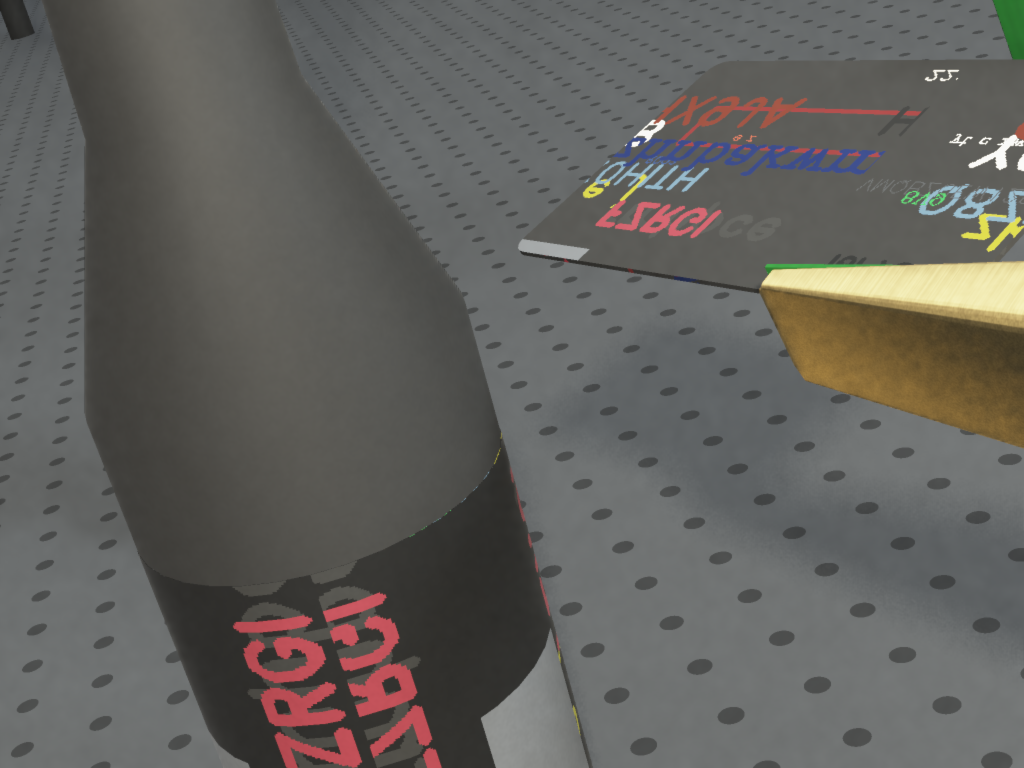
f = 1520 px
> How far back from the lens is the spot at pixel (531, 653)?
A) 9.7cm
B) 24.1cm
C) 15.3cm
B) 24.1cm
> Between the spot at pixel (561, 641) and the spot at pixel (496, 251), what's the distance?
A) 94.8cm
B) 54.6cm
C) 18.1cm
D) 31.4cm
D) 31.4cm
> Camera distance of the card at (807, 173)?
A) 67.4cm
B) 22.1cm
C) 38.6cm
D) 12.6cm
B) 22.1cm
